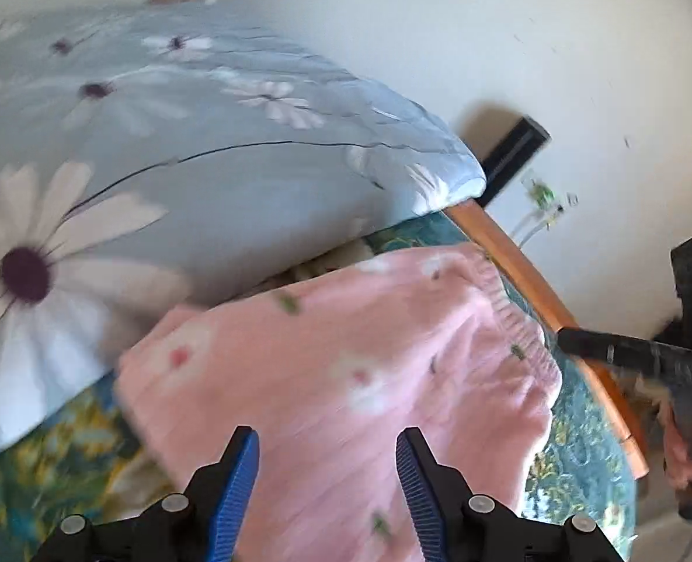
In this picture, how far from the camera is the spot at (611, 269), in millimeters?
1527

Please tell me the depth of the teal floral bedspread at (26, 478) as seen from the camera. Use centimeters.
12

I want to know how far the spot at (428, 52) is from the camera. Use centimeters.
147

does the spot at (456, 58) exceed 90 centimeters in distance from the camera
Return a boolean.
True

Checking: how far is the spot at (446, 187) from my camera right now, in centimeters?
51

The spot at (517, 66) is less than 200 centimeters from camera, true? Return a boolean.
True

